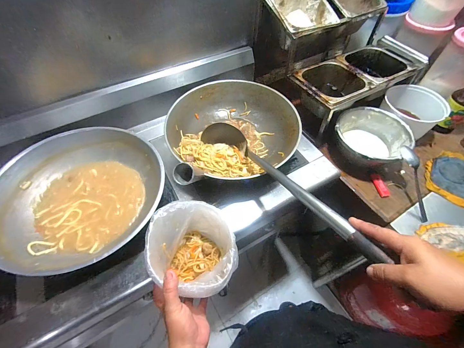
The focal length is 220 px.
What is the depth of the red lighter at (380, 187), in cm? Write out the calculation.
Edges: (373, 173), (386, 197)
True size parallel to the image plane ≈ 7.1 cm
Apparent size = sqrt((386 - 373)^2 + (197 - 173)^2) = 27 px
Depth = focal length * true size / apparent size = 220 * 7.1 / 27 = 57.9 cm
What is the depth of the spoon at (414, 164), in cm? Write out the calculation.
Edges: (403, 146), (427, 221)
True size parallel to the image plane ≈ 18.9 cm
Apparent size = sqrt((427 - 403)^2 + (221 - 146)^2) = 79 px
Depth = focal length * true size / apparent size = 220 * 18.9 / 79 = 52.6 cm
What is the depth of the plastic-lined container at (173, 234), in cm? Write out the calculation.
Edges: (191, 200), (191, 298)
True size parallel to the image plane ≈ 17.6 cm
Apparent size = 298 - 200 = 98 px
Depth = focal length * true size / apparent size = 220 * 17.6 / 98 = 39.5 cm
